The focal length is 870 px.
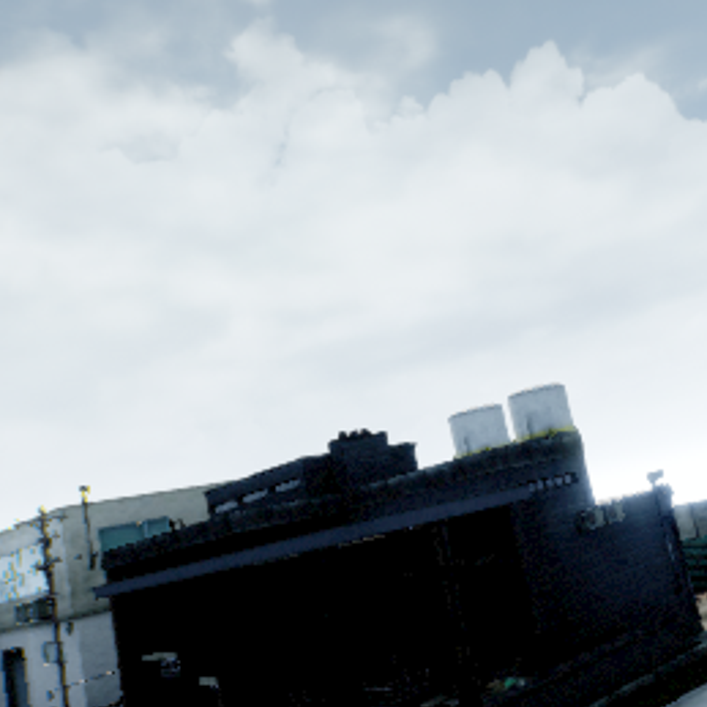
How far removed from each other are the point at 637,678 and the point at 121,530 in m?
29.7

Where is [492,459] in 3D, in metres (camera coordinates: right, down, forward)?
(4.14, 3.14, 24.54)

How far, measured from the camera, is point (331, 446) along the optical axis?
1250 inches

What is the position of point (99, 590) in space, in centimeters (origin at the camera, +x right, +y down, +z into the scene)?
(-818, 825, 3248)

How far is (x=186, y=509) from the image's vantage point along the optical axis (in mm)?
48516

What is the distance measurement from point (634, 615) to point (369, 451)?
10954 mm

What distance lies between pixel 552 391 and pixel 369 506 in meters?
31.8

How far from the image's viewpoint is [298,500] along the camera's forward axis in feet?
96.9

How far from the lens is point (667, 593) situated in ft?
89.0

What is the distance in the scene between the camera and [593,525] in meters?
25.3

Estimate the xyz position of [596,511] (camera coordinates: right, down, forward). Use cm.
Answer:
(748, 492, 2552)

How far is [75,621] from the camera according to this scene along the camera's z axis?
44.4 metres

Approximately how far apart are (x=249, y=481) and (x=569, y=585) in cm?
1356

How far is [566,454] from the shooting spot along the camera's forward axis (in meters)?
26.0

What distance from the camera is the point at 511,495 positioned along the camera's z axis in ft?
75.8

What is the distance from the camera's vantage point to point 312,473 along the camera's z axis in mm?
31206
